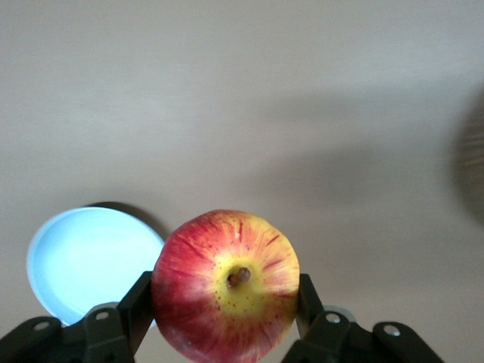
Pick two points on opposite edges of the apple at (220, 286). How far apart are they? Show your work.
Physical size ≈ 6.7 cm
Edge pixels: (151, 286), (298, 286)
Size in the image = 298 − 151 = 147 px
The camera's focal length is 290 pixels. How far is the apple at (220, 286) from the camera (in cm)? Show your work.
Depth = focal length × physical size ÷ size in the image = 290 × 6.7 ÷ 147 = 13.2 cm
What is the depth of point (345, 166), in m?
0.391
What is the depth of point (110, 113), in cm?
37.3
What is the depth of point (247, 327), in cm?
12.3
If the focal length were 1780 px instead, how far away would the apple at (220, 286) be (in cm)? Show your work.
Depth = focal length × physical size ÷ size in the image = 1780 × 6.7 ÷ 147 = 81.1 cm
